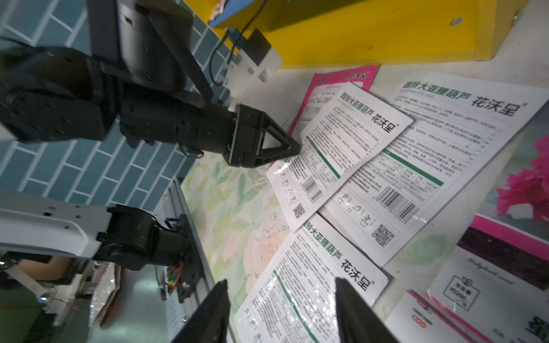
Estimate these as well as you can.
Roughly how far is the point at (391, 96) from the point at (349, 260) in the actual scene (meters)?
0.180 metres
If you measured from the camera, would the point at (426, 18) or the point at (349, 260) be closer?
the point at (349, 260)
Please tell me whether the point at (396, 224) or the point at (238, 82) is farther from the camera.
the point at (238, 82)
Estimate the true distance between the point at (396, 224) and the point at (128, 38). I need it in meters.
0.268 metres
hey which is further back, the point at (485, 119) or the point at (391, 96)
the point at (391, 96)
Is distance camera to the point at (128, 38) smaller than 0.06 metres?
no
